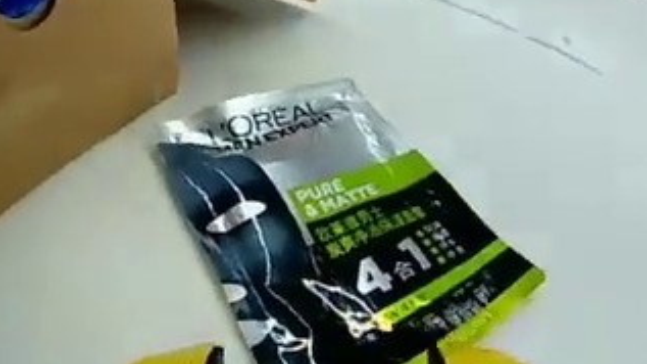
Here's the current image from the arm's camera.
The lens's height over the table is 14 centimetres.
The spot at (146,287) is 0 centimetres above the table.
